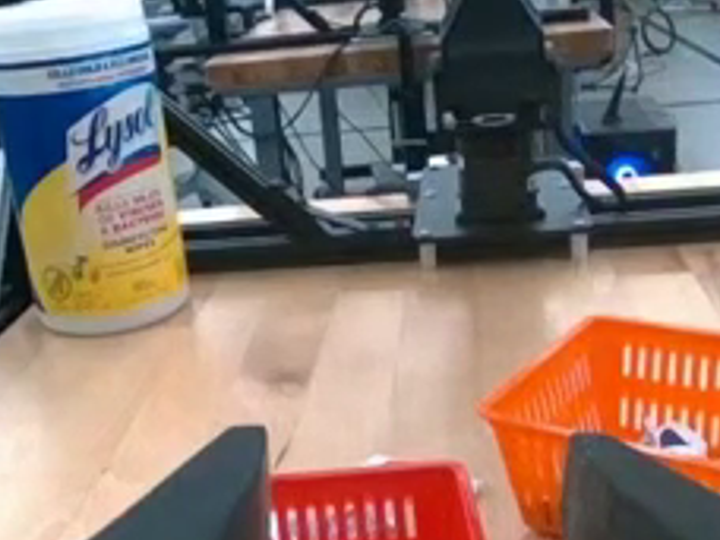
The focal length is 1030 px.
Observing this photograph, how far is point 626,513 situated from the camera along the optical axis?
0.284ft

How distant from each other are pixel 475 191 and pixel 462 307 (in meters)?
0.105

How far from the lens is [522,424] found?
1.387 feet

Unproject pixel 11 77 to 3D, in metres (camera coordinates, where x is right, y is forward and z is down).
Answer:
(-0.224, 0.653, -0.123)

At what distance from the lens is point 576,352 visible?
492mm

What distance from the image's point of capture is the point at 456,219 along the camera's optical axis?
798mm

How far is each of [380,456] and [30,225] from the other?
312mm

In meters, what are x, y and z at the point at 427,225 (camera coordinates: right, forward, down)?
(0.052, 0.797, -0.033)

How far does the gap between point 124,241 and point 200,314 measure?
85 millimetres

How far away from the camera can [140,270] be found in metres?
0.705

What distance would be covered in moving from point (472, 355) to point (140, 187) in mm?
252

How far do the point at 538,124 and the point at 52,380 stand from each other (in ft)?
1.229

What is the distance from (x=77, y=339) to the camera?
71.7cm

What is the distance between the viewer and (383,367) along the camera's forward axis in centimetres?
62.3

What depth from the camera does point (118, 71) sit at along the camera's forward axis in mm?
663

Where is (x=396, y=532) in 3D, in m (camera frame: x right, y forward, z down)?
(0.013, 0.372, 0.097)

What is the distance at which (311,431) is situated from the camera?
55.3 cm
